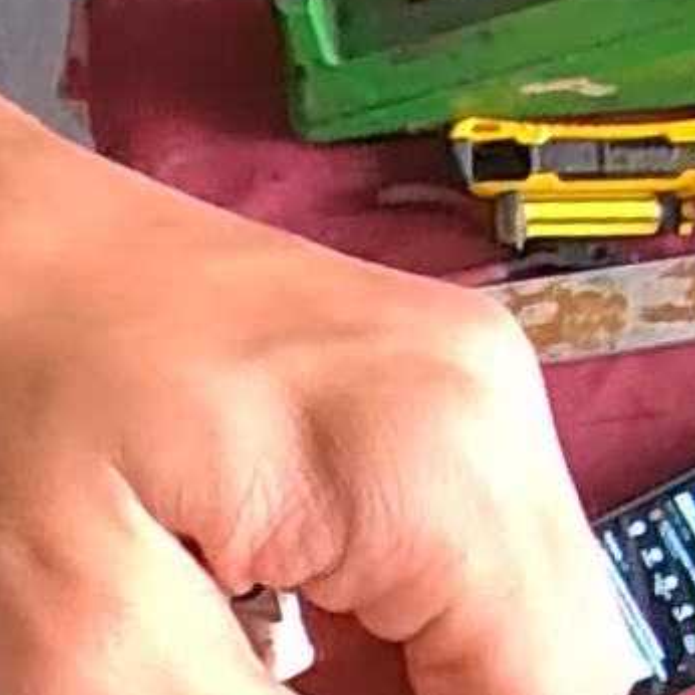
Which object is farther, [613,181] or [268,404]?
[613,181]

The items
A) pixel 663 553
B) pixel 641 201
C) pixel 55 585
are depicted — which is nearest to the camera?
pixel 55 585

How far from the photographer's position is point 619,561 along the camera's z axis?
55.4cm

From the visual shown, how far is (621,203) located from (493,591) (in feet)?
1.574

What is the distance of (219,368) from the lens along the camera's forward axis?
0.141 metres

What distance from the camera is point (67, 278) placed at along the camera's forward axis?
0.147 metres

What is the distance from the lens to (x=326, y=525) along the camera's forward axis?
0.140 metres

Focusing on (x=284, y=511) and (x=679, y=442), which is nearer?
(x=284, y=511)

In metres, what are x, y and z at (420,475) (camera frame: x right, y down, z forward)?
(0.007, 0.013, 0.141)

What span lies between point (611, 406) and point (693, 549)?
0.074 metres

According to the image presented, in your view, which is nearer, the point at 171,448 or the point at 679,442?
the point at 171,448

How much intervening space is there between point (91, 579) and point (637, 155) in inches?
20.04

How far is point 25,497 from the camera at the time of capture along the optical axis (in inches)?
5.39

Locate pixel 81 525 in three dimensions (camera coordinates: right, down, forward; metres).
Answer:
(-0.026, 0.017, 0.136)

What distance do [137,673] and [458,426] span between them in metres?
0.041

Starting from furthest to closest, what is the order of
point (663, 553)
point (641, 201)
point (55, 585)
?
point (641, 201)
point (663, 553)
point (55, 585)

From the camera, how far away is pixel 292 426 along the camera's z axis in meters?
0.140

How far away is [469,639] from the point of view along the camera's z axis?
147mm

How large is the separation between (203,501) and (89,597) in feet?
0.047

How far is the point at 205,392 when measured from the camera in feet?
0.457

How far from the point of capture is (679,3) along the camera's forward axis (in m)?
0.554

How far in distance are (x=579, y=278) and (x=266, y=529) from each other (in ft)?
1.554

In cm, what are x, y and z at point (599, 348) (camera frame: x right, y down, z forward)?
(10.7, 0.0, 58.7)
